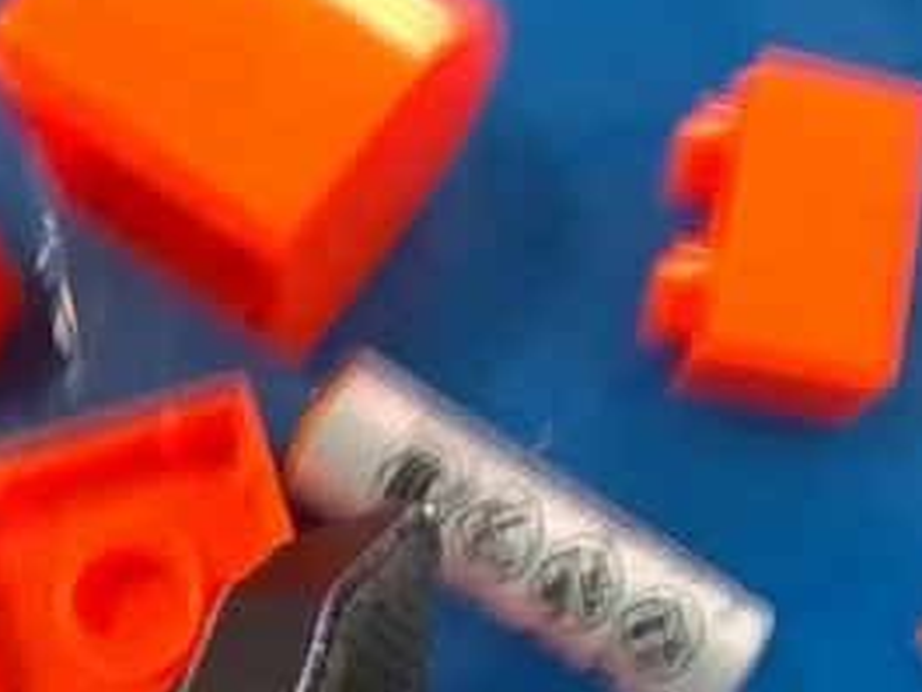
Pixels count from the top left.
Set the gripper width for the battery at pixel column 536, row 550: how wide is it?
15 millimeters
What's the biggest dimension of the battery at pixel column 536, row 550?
50 millimeters
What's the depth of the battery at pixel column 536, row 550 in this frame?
134 millimeters
